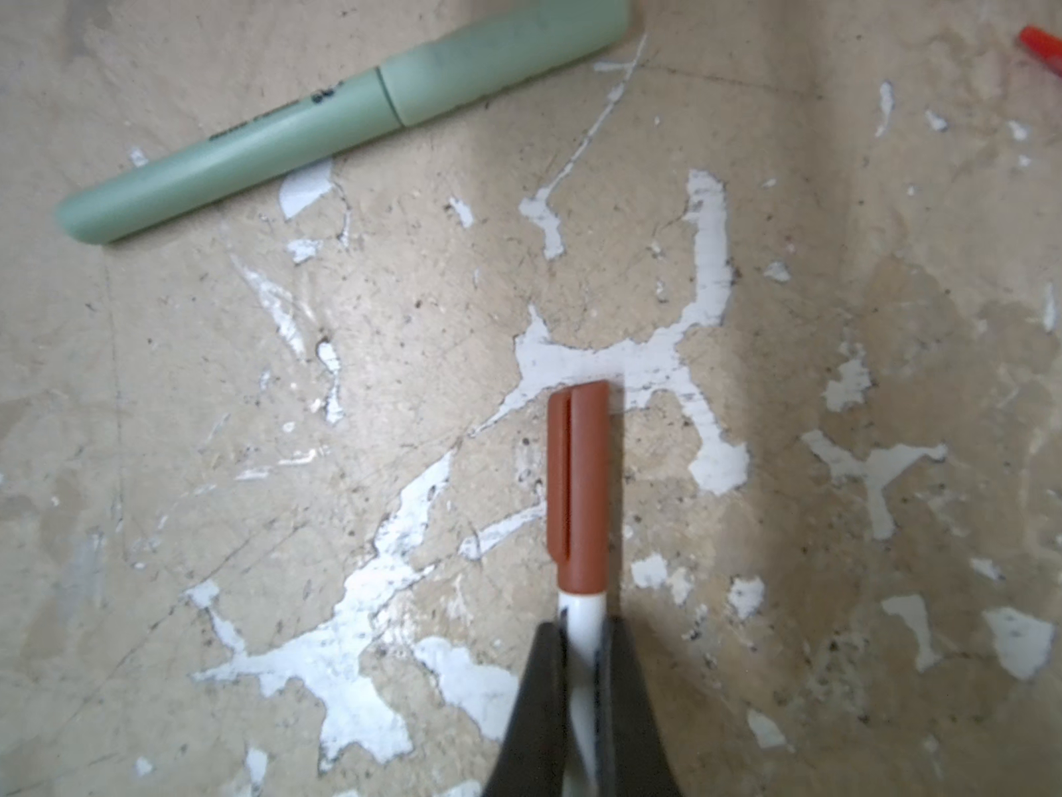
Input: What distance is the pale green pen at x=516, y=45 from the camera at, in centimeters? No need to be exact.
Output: 10
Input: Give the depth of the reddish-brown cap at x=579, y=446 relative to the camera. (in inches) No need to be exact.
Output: 4
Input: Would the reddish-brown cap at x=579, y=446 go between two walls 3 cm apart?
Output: Yes
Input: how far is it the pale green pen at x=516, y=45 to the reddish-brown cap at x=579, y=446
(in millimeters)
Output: 86
